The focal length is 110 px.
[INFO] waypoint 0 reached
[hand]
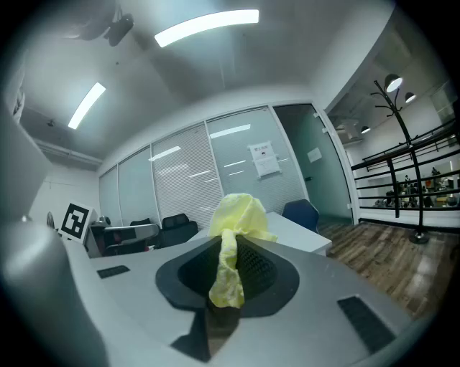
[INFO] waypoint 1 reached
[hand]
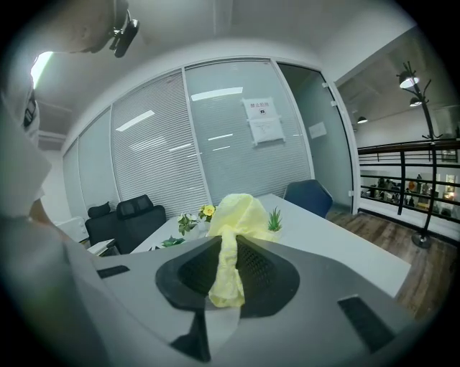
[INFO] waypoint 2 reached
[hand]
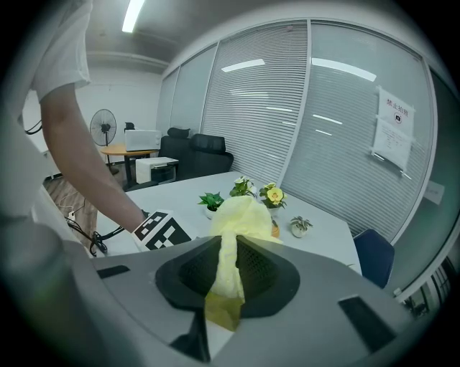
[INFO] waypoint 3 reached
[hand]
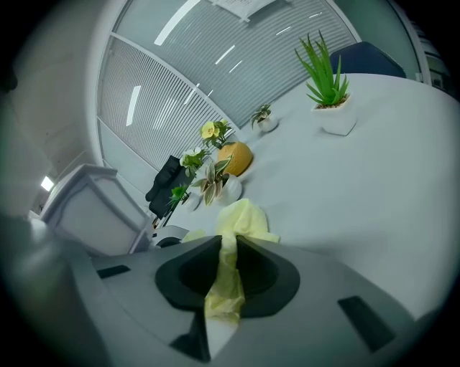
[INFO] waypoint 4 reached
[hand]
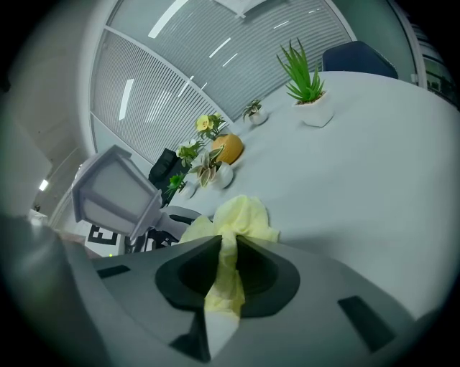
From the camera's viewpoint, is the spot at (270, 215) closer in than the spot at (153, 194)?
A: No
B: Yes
A: No

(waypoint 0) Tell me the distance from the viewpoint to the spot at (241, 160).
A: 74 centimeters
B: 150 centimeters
B: 150 centimeters

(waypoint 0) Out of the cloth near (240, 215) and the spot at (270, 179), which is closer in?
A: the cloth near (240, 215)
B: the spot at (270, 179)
A: the cloth near (240, 215)

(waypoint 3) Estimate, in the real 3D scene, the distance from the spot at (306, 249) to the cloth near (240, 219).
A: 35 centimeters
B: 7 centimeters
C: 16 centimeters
B: 7 centimeters

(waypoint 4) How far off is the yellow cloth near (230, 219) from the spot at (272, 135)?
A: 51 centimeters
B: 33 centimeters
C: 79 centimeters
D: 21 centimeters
D: 21 centimeters

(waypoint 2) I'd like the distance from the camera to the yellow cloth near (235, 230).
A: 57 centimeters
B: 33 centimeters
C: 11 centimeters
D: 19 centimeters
C: 11 centimeters

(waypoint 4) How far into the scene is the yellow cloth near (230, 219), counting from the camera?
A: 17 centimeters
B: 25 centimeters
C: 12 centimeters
C: 12 centimeters

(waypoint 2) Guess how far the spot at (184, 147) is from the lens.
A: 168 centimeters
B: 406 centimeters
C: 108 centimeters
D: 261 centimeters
C: 108 centimeters

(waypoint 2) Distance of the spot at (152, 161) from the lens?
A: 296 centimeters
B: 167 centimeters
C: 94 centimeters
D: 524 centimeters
C: 94 centimeters

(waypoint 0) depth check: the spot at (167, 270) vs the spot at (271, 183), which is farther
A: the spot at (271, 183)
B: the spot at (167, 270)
A: the spot at (271, 183)

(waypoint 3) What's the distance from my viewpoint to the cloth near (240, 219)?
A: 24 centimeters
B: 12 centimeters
B: 12 centimeters

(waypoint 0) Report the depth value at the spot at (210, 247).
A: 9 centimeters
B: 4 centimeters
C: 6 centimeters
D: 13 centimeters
A: 9 centimeters

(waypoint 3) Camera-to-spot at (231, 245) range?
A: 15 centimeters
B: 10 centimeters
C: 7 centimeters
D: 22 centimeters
B: 10 centimeters

